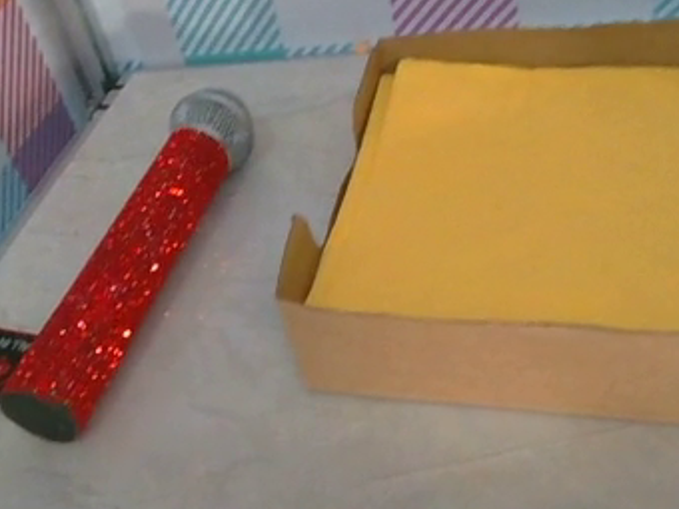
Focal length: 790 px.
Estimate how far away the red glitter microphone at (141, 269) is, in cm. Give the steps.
Actual size ≈ 3.8 cm
Endpoints: (99, 244), (166, 284)
Size in the image = sqrt((166 - 99)^2 + (284 - 244)^2) = 78 px
Depth = focal length * actual size / size in the image = 790 * 3.8 / 78 = 38.5 cm
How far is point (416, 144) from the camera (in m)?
0.402
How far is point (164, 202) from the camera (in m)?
0.408
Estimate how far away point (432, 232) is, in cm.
35.8
